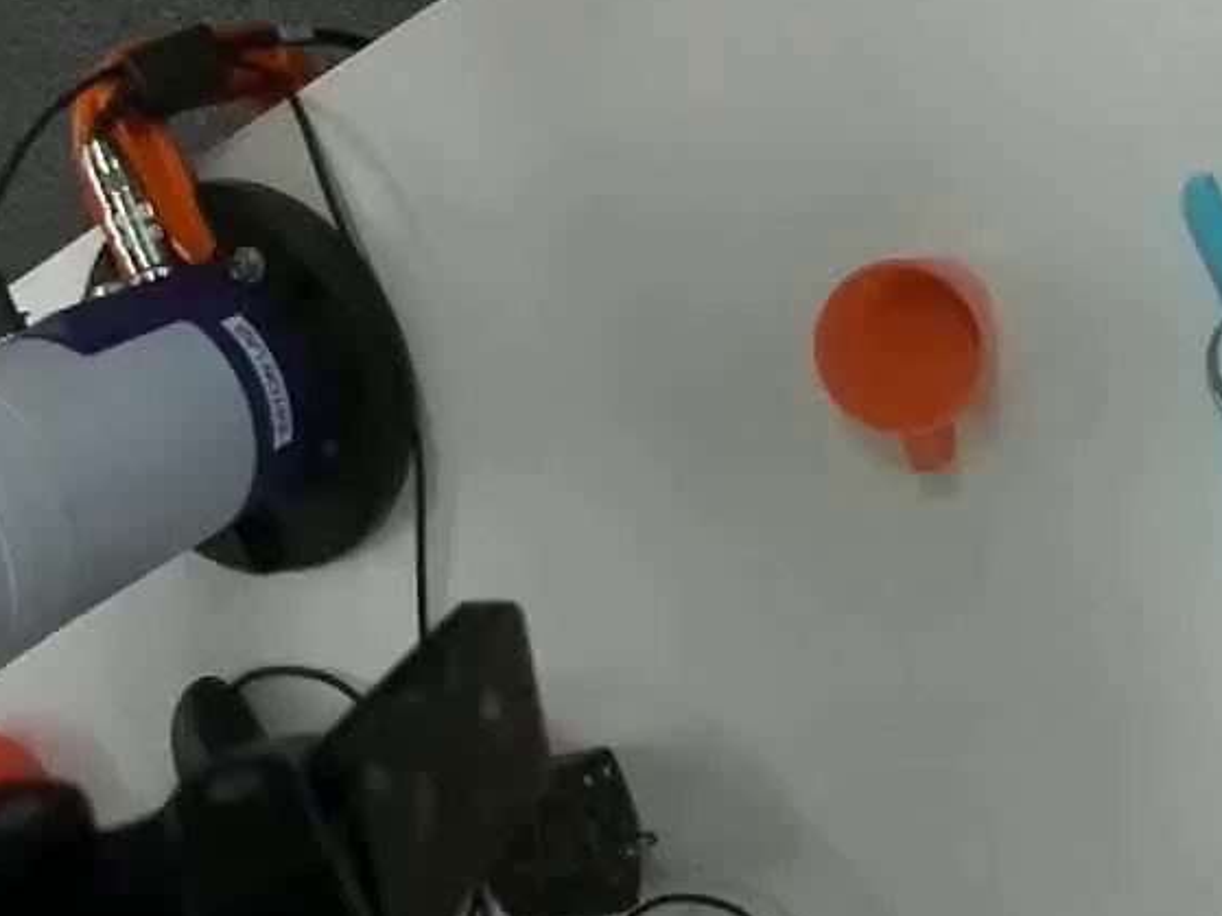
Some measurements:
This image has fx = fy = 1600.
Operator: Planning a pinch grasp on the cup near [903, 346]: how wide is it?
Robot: approx. 5.8 centimeters
